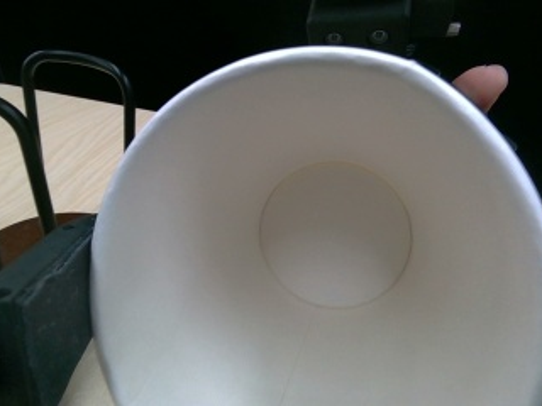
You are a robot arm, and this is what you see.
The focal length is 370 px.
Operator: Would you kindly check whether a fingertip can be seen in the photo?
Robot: Yes, one is visible.
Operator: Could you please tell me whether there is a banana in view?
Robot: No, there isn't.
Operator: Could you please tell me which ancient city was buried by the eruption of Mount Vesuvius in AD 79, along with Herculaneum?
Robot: Pompeii
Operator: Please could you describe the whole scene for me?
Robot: The view looks down into an empty white cup, with its round base visible inside. A dark block and curved black bars are on the left, over a light wood-grained surface. The background at the top is very dark, with a dark mechanical part and a fingertip toward the right.
Operator: How far away does the cup at pixel (x=327, y=246) sit from the point where this was shot? Measure in centimetres.
Robot: 10.0 cm
Operator: Depth reading at the surface at (x=395, y=41)? Measure in centimetres.
Robot: 16.9 cm
